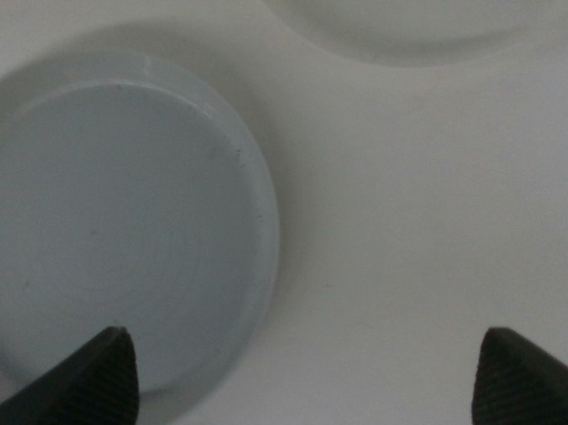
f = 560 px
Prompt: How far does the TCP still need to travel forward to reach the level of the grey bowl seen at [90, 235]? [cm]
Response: About 15.4 cm along the axis.

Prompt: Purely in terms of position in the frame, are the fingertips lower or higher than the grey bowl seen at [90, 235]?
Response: In the frame, the fingertips appear lower than the grey bowl seen at [90, 235].

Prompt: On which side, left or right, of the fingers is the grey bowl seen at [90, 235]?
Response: Looks like left.

